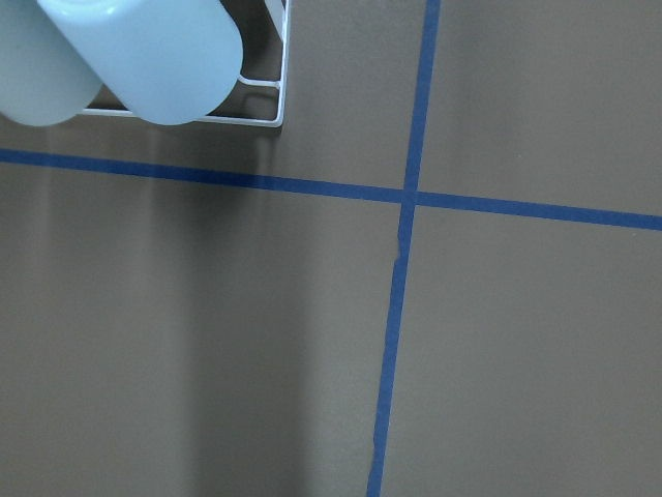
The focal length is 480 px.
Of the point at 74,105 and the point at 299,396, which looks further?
the point at 299,396

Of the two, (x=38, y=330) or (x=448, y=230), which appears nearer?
(x=448, y=230)

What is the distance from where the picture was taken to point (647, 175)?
0.328 meters

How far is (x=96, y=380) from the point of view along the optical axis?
1.180 feet

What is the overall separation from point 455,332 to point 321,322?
97mm

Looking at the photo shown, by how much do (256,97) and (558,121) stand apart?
0.691 feet

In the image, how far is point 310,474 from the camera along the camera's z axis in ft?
1.163

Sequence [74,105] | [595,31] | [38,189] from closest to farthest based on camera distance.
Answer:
[74,105], [595,31], [38,189]

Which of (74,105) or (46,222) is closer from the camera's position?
(74,105)

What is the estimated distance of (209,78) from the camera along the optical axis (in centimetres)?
24.0

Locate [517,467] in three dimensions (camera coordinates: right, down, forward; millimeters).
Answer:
(134, 159, 345)

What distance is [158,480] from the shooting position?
361 mm

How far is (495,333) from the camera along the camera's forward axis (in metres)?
0.341

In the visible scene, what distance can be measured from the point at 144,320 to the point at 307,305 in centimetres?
12.3

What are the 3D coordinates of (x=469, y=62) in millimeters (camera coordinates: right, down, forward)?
(95, -128, 331)

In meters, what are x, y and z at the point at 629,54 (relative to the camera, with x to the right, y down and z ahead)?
(0.203, -0.131, 0.325)

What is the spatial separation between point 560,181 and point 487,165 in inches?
2.01

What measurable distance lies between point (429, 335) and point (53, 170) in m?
0.302

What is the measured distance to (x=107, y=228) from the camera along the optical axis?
1.159ft

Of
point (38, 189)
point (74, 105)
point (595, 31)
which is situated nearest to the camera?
point (74, 105)

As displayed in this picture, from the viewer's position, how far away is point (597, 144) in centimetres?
32.9

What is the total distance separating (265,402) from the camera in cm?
35.3

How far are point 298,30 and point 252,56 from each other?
3.7 centimetres
